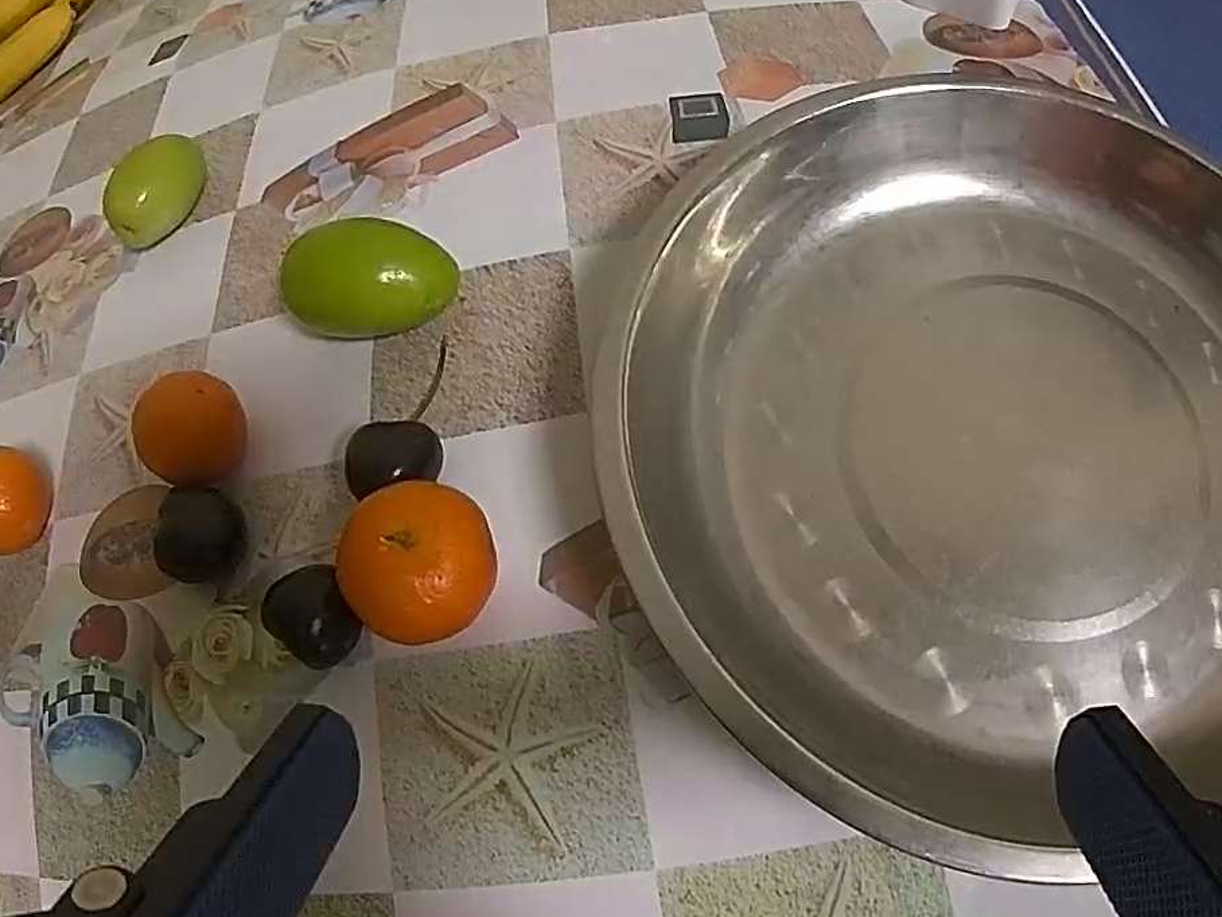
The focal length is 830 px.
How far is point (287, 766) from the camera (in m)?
0.09
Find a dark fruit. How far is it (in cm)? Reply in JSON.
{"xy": [304, 610], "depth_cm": 18.9}
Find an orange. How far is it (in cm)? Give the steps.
Location: (417, 550)
Edge pixels: (415, 481), (415, 642)
Size in the image = 642 - 481 = 161 px
Actual size ≈ 3.8 cm
Depth = focal length × actual size / size in the image = 830 × 3.8 / 161 = 19.6 cm
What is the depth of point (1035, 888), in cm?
16.7
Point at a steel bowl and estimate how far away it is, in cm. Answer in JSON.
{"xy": [985, 422], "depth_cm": 22.3}
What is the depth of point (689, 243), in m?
0.22
